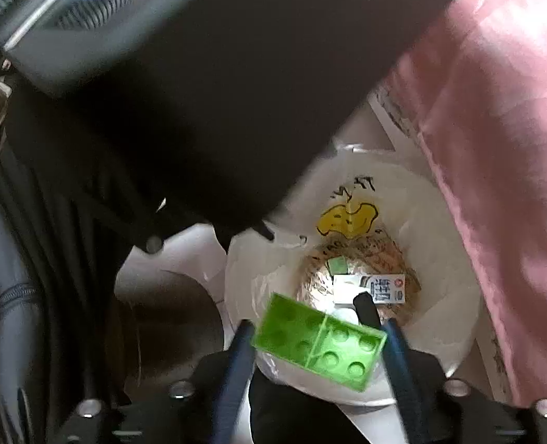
which one is more distant point column 344, row 348 or point column 75, row 303
point column 75, row 303
Which has more distance from the camera: point column 202, row 443 or point column 465, row 196?
point column 465, row 196
Point column 450, row 291 — depth?
~304 mm
Which is nearer to us in this shot, point column 406, row 229 or point column 92, row 384?
point column 92, row 384
Report the point-to-point distance between point column 450, row 291 and point column 202, row 443.
~323 mm
